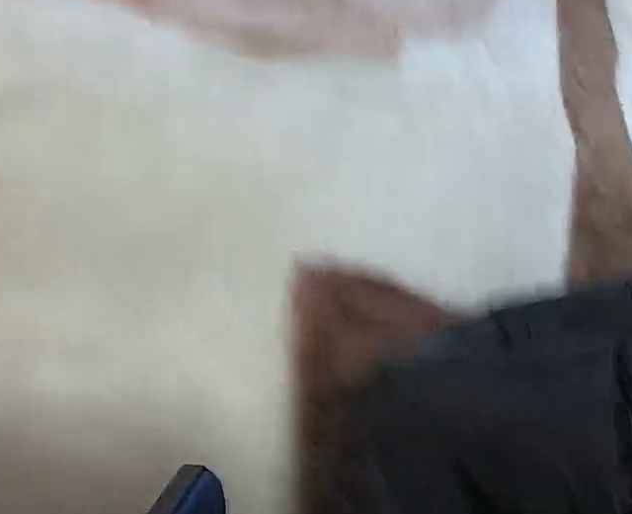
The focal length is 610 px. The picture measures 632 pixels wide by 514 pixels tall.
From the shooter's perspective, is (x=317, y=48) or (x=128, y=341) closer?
(x=128, y=341)

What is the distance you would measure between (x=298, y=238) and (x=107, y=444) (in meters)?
0.090

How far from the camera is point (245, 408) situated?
173 millimetres

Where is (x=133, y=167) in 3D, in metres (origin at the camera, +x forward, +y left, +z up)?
(0.192, 0.060, 0.029)

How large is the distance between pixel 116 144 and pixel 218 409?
0.299 ft

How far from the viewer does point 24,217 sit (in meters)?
0.172

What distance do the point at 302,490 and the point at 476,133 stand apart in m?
0.165

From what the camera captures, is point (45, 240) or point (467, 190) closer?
point (45, 240)

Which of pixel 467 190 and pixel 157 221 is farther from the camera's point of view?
pixel 467 190

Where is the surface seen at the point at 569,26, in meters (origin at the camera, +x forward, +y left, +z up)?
(0.321, -0.144, 0.140)

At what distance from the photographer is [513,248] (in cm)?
23.5

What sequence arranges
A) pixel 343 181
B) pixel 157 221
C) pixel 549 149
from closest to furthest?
1. pixel 157 221
2. pixel 343 181
3. pixel 549 149

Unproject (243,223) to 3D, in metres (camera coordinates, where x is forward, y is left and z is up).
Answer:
(0.197, 0.024, 0.011)

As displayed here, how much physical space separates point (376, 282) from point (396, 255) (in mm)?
14

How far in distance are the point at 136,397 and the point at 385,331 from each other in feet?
0.271

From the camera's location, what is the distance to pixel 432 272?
215 mm

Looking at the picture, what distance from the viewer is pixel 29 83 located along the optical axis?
18.8cm

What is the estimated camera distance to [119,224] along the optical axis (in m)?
0.183

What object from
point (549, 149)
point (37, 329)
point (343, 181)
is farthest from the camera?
point (549, 149)

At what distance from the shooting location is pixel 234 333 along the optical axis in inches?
7.15

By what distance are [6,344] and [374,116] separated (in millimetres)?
157

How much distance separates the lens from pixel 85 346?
0.165 metres

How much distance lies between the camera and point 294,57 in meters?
0.234
